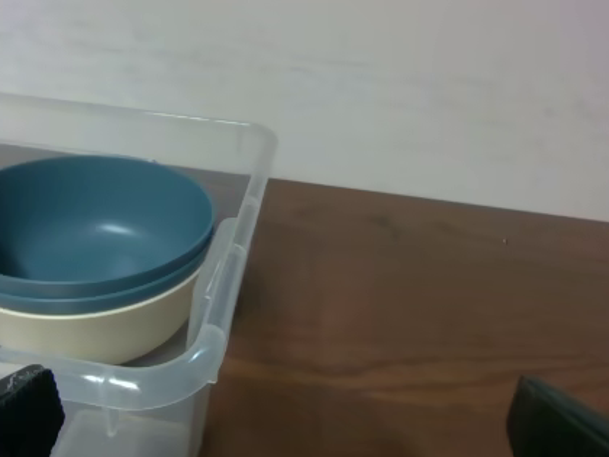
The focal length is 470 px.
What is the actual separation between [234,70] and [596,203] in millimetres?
476

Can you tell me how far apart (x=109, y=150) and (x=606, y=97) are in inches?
20.95

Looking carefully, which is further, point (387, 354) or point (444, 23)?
point (444, 23)

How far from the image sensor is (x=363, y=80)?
1.790 ft

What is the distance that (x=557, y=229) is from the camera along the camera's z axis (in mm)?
585

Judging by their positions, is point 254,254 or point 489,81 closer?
point 254,254

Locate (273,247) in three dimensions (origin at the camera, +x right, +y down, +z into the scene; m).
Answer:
(-0.033, 0.020, 0.484)

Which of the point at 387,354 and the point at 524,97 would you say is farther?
the point at 524,97

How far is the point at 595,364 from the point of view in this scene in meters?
0.38

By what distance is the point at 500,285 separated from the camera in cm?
46.6

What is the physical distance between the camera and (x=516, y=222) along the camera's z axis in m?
0.59

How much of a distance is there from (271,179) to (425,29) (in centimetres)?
25.5

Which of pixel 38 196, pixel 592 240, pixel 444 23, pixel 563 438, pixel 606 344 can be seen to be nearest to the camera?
pixel 563 438

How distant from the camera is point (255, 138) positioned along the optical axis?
37.2cm

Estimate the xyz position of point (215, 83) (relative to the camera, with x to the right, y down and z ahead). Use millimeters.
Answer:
(-105, -170, 551)

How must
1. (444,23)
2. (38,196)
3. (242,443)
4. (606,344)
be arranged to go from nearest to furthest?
(242,443) → (38,196) → (606,344) → (444,23)

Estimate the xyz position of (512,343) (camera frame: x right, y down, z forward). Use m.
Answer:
(0.169, 0.094, 0.391)

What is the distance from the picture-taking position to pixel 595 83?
1.769 ft

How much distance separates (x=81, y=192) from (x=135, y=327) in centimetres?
14.9

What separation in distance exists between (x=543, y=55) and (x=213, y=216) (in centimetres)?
42.4

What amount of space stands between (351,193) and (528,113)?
0.22 meters

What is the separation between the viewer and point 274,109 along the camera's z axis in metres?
0.56

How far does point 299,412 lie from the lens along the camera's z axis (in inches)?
12.06
